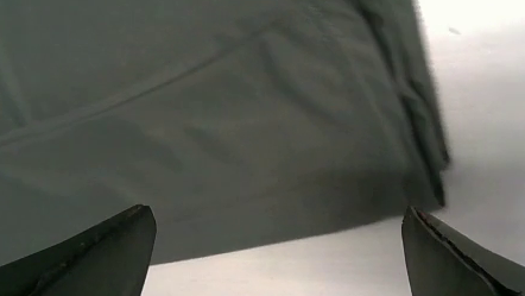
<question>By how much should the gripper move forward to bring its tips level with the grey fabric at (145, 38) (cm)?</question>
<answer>About 15.0 cm along the axis.</answer>
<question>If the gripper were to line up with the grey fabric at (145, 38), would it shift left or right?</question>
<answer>Left for the grey fabric at (145, 38).</answer>
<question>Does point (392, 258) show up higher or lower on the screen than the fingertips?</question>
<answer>Point (392, 258) is lower in the photo.</answer>
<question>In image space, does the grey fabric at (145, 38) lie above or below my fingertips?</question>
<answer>The grey fabric at (145, 38) appears above the fingertips in the image.</answer>
